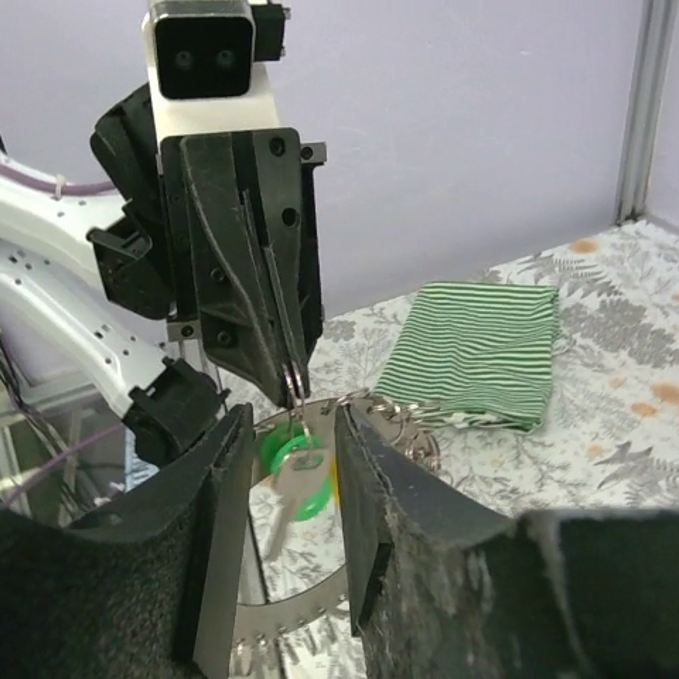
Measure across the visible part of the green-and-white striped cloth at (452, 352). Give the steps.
Actual span ≈ 18.4 cm
Endpoints: (395, 348), (550, 360)
Span in the image = √((550 - 395)² + (360 - 348)²) = 155 px
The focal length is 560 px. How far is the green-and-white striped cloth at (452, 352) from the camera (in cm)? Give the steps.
Distance = focal length × actual span / span in the image = 560 × 18.4 / 155 = 66.5 cm
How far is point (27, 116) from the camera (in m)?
0.645
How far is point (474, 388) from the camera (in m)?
0.625
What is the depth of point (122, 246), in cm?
36.9
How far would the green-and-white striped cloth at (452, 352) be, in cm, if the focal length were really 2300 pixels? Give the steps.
Distance = focal length × actual span / span in the image = 2300 × 18.4 / 155 = 273.0 cm
